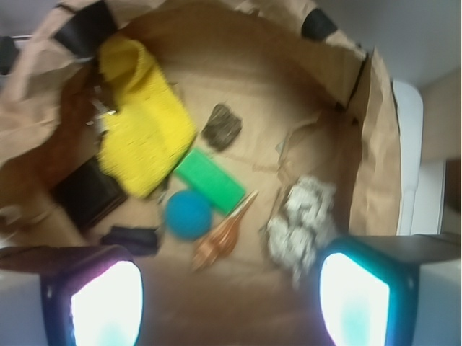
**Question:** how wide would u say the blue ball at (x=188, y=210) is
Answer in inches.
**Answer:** Approx. 1.5 inches.

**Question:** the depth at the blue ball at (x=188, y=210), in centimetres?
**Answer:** Approx. 19.1 centimetres.

